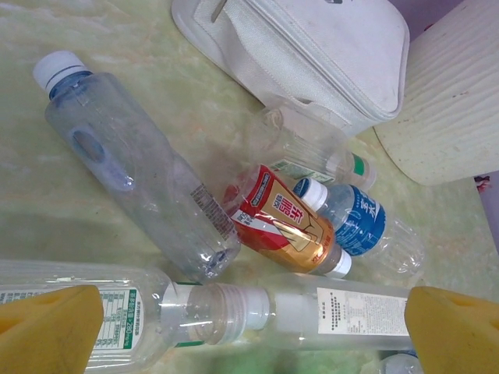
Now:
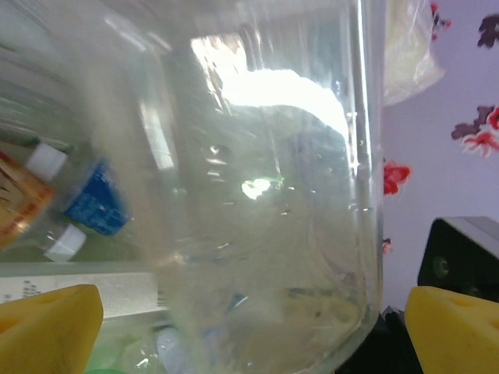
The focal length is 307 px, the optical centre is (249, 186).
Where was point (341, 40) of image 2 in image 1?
out of view
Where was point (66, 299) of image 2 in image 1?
on the gripper
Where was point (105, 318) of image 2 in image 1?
[378, 338]
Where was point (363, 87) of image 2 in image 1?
out of view
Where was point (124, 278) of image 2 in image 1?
[386, 303]
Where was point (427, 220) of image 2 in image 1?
out of view
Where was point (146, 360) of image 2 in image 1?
out of view
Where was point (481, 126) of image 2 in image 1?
out of view
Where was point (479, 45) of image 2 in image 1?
out of view
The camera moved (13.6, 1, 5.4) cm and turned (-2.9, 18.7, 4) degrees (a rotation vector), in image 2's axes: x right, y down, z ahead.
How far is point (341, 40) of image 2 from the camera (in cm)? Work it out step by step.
Match in image 1: out of view, so can't triangulate
Depth: about 28.8 cm
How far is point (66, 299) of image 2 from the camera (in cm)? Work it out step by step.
Match in image 1: it moves with the camera, so can't triangulate
Depth: about 7.9 cm
